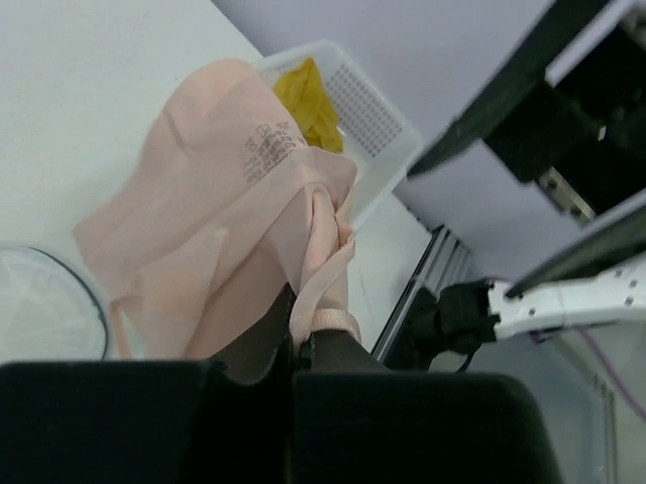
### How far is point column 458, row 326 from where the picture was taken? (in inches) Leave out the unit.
20.3

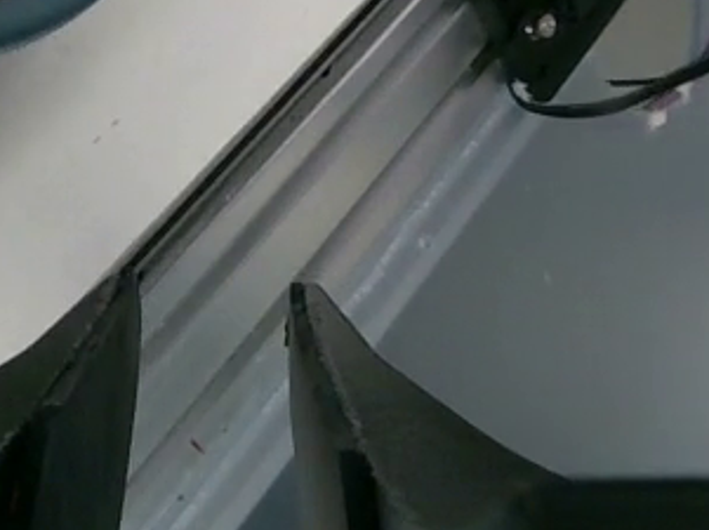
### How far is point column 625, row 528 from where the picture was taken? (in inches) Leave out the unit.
1.3

